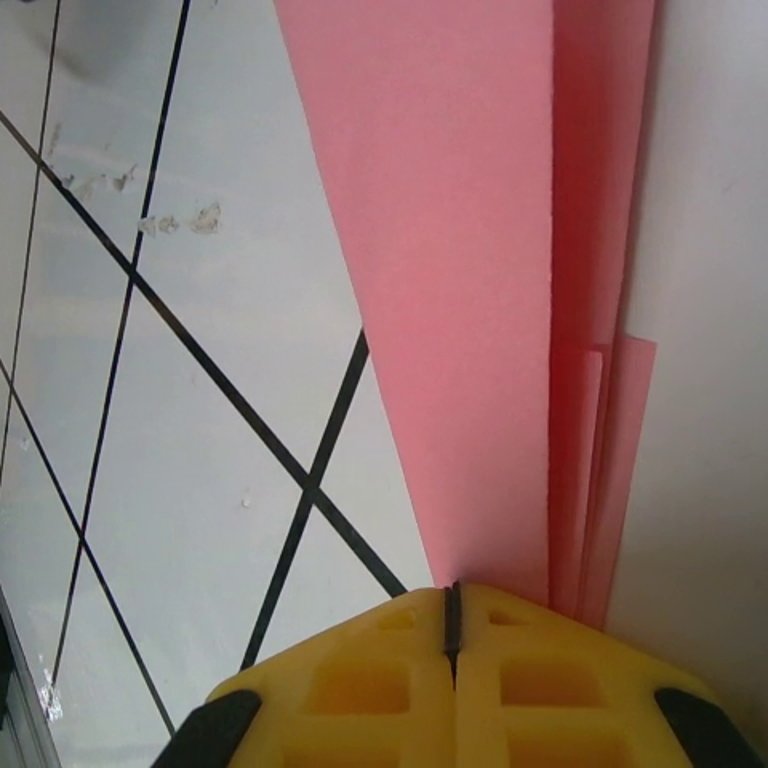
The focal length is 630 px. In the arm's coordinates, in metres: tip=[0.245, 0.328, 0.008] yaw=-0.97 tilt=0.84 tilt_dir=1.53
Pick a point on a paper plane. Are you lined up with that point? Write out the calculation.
Paper plane: pixel (460, 240)
Going straight down, the gripper lands at: (478, 615)
Offset right in the picture: about 0.004 m
Offset up in the picture: about 0.055 m
Picture right, in the arm's axes = (cos(yaw), sin(yaw)) = (cos(-0.97), sin(-0.97)) = (0.565, -0.825)
Picture up, in the arm's axes = (-sin(yaw), cos(yaw)) = (0.825, 0.565)
Move = offset right * picture right + offset up * picture up = 0.004 * (0.565, -0.825) + 0.055 * (0.825, 0.565) = (0.048, 0.028) m
New position = tip + move = (0.245, 0.328) + (0.048, 0.028) = (0.293, 0.356) m
Distance to move = sqrt(0.048^2 + 0.028^2) = 0.056 m
Lined up (within 0.02 m)? 0.056 >= 0.02, so no
